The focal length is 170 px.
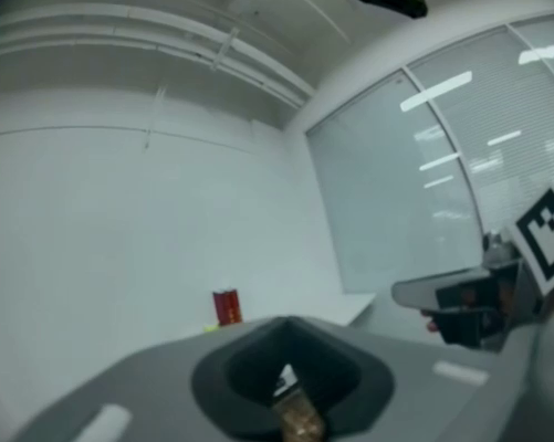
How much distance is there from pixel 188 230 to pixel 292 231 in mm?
871

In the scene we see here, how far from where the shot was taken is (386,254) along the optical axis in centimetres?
103.3

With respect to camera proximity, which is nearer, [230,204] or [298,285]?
[230,204]

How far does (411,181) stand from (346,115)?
2.684 ft

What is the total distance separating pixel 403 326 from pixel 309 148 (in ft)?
5.702

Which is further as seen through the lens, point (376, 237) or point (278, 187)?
point (278, 187)

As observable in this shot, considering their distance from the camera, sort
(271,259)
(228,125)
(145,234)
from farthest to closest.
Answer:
1. (228,125)
2. (271,259)
3. (145,234)

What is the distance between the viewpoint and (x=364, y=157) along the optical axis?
3.880 feet

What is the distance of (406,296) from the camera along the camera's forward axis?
14.0 cm

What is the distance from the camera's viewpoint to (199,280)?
35.82 inches

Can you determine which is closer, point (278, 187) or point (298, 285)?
point (298, 285)

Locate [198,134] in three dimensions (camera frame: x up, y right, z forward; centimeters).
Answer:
(68.4, -61.3, 118.2)

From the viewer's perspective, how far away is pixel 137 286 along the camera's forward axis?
0.692m

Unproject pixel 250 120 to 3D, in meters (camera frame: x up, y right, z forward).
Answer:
(1.055, -0.284, 1.627)

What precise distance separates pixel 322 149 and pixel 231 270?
130.3 centimetres

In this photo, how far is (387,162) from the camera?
1.046 m

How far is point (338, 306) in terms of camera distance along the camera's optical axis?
973 millimetres

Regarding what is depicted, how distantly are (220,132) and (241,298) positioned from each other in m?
1.356

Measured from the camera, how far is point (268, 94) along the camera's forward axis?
2020mm

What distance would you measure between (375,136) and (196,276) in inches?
62.57

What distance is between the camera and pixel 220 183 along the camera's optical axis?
1192 mm

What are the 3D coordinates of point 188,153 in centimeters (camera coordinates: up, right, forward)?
(49.2, -63.2, 109.2)

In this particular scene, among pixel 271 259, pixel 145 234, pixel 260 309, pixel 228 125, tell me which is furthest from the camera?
pixel 228 125
